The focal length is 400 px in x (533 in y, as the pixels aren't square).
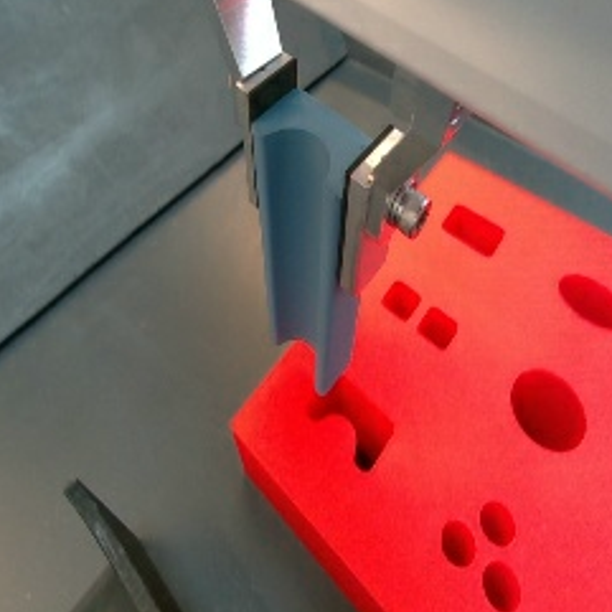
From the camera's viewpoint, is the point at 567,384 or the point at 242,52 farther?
the point at 567,384

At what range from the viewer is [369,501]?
18.6 cm

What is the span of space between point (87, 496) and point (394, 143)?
0.550 feet

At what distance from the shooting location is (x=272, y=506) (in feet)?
0.768

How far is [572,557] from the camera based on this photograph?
6.77 inches

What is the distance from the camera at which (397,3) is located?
0.075 m

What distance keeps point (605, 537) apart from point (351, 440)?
4.44 inches

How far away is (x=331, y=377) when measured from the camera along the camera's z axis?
7.13 inches

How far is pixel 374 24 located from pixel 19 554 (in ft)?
0.914

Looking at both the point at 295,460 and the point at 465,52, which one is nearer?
the point at 465,52

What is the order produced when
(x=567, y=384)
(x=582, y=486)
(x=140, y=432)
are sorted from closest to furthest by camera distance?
(x=582, y=486), (x=567, y=384), (x=140, y=432)

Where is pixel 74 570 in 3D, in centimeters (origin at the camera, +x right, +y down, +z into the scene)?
(-13.2, 11.4, 22.0)

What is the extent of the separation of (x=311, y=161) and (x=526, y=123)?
76mm

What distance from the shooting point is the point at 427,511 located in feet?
0.599

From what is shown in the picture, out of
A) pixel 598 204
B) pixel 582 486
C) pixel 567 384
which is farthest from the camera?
pixel 598 204

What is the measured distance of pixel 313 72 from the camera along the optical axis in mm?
446

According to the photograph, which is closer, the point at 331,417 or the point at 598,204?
the point at 331,417

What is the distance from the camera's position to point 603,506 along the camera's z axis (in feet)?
0.595

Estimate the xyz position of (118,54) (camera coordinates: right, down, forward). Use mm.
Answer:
(-169, -169, 347)

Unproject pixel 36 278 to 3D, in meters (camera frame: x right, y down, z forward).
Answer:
(-0.215, -0.017, 0.307)

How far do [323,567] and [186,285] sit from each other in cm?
19.0

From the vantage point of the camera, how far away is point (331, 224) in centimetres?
12.1

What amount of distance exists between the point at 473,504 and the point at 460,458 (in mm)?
17
